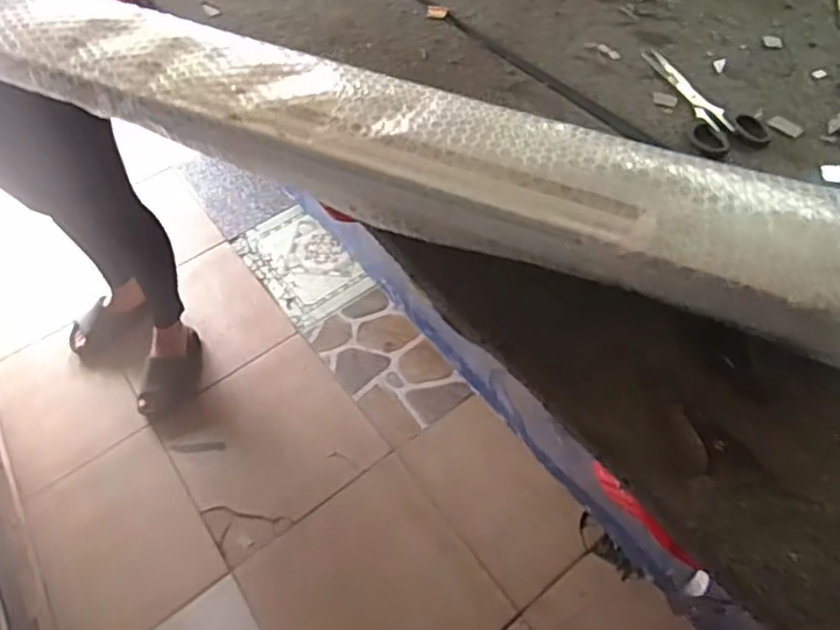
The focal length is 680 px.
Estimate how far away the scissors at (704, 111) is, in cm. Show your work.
Edge pixels: (641, 54), (770, 141)
Physical span parallel to the image plane: about 15.7 cm
Span in pixels = sqrt((770 - 641)^2 + (141 - 54)^2) = 156 px
Depth = focal length * physical span / span in pixels = 680 * 15.7 / 156 = 68.4 cm
